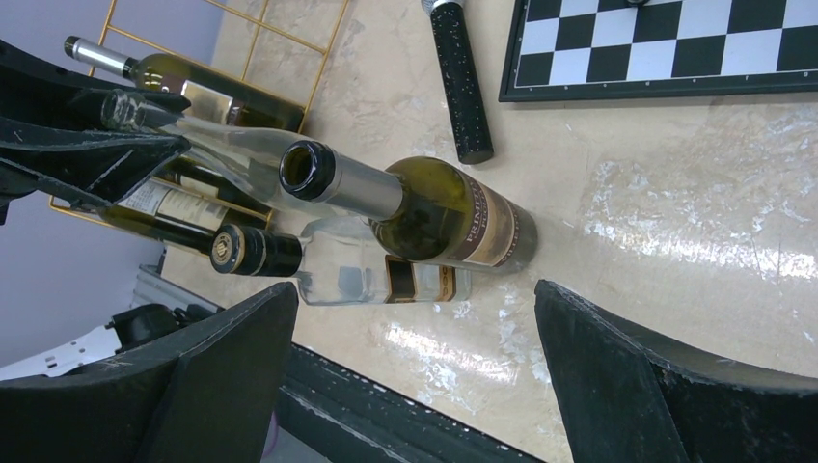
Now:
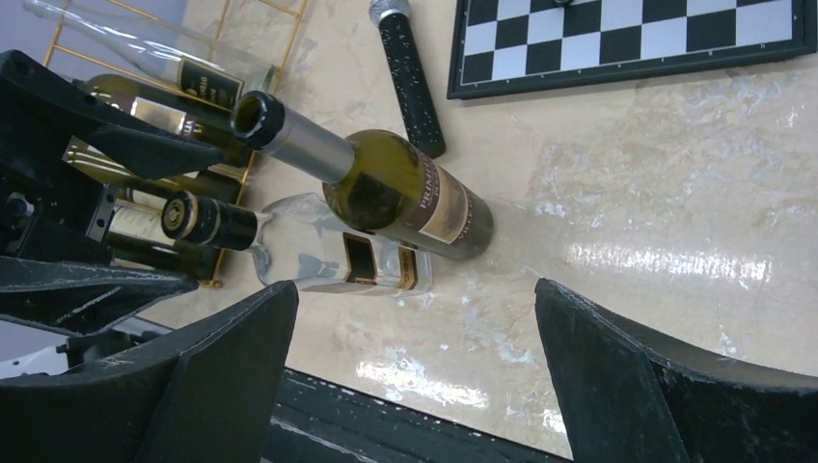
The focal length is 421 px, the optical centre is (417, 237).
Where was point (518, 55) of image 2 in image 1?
[580, 59]
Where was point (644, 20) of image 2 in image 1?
[730, 29]
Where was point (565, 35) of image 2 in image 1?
[636, 40]
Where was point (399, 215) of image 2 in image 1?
[445, 249]
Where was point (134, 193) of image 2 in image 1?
[182, 178]
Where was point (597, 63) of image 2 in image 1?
[669, 75]
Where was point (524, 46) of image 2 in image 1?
[587, 50]
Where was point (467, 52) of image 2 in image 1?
[524, 51]
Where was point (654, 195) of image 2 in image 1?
[717, 227]
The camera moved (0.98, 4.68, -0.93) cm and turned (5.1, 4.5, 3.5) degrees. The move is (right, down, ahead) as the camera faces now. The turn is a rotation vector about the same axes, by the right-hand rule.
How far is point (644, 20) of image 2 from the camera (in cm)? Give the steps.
Match in image 1: (730, 29)
Lens distortion: small
Without the rotation = (730, 29) rotated by (-5.1, -4.5, -3.5) degrees = (660, 67)
Parallax in y = 67 - 20 = 47 px
Pixels from centre = 67 - 237 = -170 px
Depth = (focal length * move down - pixels from centre * move ahead) / parallax = (421 * 4.68 - (-170) * (-0.93)) / 47 = (1970.28 - 158.1) / 47 = 1812.18 / 47 = 38.6 cm
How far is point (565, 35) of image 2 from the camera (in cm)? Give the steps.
Match in image 1: (636, 40)
Lens distortion: small
Without the rotation = (636, 40) rotated by (-5.1, -4.5, -3.5) degrees = (578, 79)
Parallax in y = 79 - 35 = 44 px
Pixels from centre = 79 - 237 = -158 px
Depth = (focal length * move down - pixels from centre * move ahead) / parallax = (421 * 4.68 - (-158) * (-0.93)) / 44 = (1970.28 - 146.94) / 44 = 1823.34 / 44 = 41.4 cm
